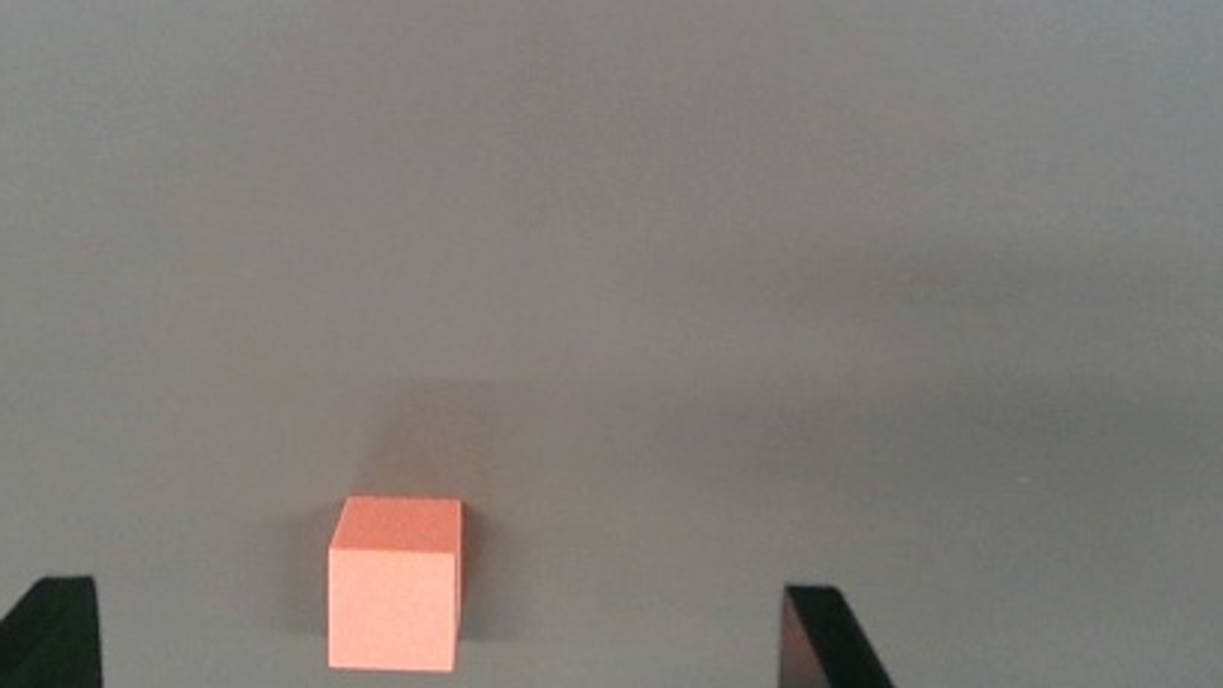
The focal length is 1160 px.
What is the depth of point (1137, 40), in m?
0.553
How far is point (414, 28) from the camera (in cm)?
55.1
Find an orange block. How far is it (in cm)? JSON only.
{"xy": [396, 545], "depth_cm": 54.9}
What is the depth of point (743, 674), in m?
0.614
